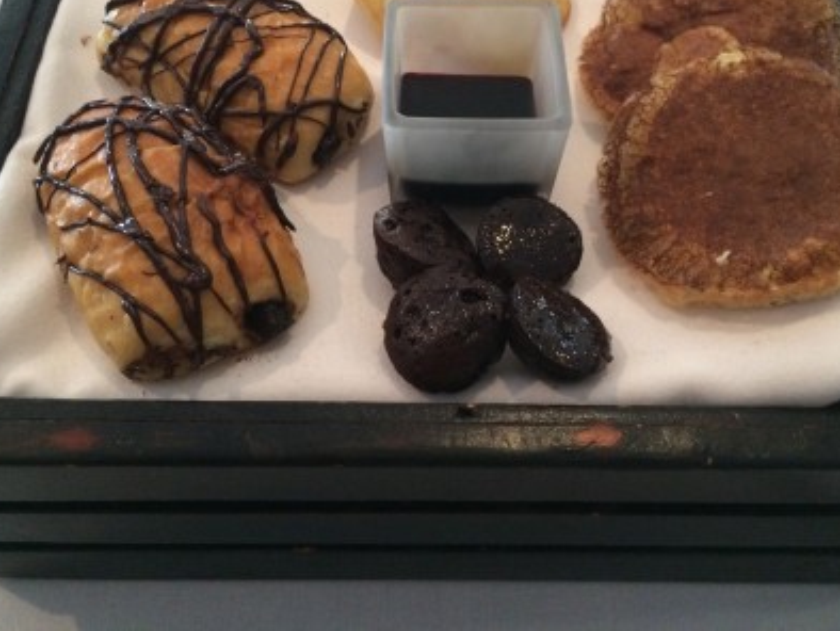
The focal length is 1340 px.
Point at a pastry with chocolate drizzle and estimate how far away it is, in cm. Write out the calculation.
Position in the image: (167, 237)
Edge pixels: (73, 114), (250, 346)
Size in pixels = √((250 − 73)² + (346 − 114)²) = 292 px
Physical size ≈ 9.0 cm
Distance from the camera = focal length × physical size ÷ size in pixels = 1340 × 9.0 ÷ 292 = 41.3 cm
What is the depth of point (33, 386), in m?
0.406
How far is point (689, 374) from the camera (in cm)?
41.5
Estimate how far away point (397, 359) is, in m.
0.407
